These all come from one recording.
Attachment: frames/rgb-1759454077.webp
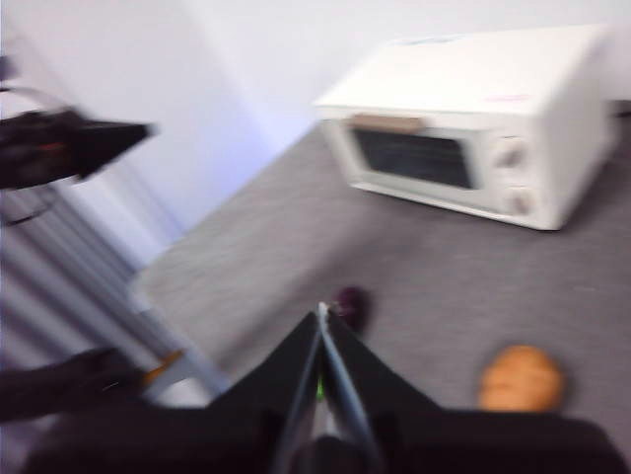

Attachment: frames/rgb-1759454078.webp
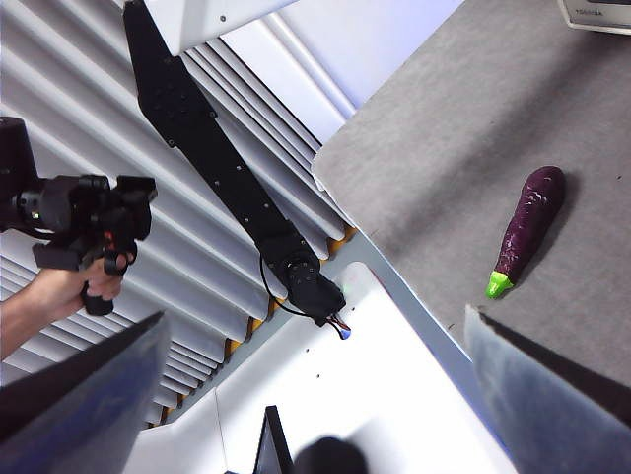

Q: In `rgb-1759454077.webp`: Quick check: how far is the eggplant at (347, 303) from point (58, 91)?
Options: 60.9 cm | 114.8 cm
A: 114.8 cm
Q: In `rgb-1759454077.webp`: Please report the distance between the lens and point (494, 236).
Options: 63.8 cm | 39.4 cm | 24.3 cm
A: 63.8 cm
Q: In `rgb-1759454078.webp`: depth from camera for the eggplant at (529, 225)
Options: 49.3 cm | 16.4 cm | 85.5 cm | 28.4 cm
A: 49.3 cm
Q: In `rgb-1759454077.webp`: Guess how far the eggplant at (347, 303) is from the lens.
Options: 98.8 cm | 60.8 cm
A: 60.8 cm
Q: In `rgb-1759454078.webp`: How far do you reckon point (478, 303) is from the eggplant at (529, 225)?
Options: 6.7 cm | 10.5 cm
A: 10.5 cm
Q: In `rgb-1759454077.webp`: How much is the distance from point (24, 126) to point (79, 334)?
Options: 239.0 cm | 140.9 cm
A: 140.9 cm
